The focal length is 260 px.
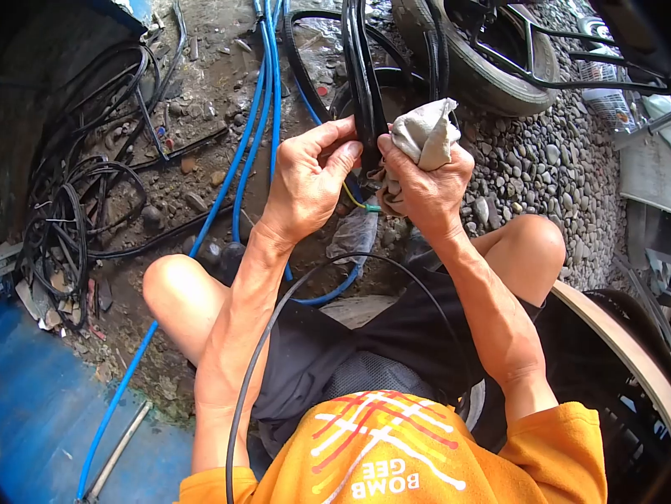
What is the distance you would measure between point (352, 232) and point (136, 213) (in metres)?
0.675

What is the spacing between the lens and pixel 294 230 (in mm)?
221

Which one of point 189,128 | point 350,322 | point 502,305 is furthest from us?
point 189,128

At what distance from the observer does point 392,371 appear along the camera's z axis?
33.8cm

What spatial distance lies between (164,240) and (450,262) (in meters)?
0.735

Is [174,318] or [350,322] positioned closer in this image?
[174,318]

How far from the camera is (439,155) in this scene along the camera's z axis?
0.667 feet

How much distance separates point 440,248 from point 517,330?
0.486 ft

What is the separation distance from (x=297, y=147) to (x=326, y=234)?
19.41 inches

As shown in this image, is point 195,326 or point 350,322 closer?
point 195,326

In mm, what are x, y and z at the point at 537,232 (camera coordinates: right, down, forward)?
(263, -29, 260)

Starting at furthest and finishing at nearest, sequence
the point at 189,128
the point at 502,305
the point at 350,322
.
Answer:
the point at 189,128 > the point at 350,322 > the point at 502,305

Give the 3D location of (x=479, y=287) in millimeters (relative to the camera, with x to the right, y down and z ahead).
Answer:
(157, 37, 248)

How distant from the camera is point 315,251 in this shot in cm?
70.0

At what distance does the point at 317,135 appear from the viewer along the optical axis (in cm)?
20.6

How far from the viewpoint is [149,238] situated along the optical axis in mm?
639

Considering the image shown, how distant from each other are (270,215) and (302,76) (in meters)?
0.255

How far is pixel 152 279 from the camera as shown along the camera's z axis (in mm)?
246

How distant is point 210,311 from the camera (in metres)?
0.271

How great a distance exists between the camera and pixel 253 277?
229 millimetres

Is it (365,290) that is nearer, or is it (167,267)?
(167,267)

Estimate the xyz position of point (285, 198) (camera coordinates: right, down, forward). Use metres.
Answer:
(-0.042, -0.046, 0.214)

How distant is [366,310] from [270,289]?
37.9 centimetres
